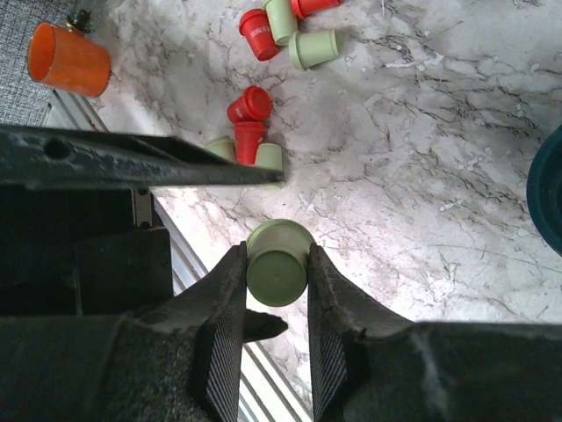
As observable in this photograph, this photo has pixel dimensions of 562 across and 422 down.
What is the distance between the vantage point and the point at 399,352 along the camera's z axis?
39mm

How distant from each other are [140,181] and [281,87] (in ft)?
0.889

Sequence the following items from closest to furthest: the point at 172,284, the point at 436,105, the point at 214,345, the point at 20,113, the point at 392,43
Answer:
the point at 214,345 → the point at 172,284 → the point at 436,105 → the point at 392,43 → the point at 20,113

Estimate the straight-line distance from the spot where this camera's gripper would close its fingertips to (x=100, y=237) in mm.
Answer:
80

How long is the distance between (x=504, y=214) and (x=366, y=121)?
136 millimetres

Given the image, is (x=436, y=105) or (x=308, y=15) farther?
(x=308, y=15)

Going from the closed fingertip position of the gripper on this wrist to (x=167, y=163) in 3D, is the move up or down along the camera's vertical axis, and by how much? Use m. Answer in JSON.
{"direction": "up", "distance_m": 0.036}

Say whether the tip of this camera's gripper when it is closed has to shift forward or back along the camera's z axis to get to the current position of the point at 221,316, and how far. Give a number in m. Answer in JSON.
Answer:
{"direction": "back", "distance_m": 0.072}

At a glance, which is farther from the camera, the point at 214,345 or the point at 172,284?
the point at 172,284

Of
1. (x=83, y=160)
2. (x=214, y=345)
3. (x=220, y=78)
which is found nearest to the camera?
(x=214, y=345)

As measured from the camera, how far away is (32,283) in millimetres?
145

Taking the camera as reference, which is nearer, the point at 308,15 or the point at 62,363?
the point at 62,363

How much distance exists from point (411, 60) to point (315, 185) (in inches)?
5.43

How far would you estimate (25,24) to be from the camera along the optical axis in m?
0.553

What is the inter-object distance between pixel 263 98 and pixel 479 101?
0.198 m

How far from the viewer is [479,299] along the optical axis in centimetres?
26.3

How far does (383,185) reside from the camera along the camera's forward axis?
11.99 inches

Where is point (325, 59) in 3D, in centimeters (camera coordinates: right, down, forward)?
(4.0, -14.4, 32.3)

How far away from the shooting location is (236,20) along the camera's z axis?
1.314ft

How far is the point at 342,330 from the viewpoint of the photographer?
62 mm

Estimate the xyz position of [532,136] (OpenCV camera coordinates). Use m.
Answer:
(0.181, -0.055, 0.246)

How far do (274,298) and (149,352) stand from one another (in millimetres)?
91

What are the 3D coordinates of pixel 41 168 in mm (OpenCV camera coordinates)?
(-84, -15, 118)

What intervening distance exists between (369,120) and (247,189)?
0.495 feet

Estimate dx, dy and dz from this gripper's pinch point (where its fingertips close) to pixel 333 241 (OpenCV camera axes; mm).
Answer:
(54, 9, 181)

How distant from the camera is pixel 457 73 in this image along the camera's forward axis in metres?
0.274

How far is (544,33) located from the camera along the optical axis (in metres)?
0.244
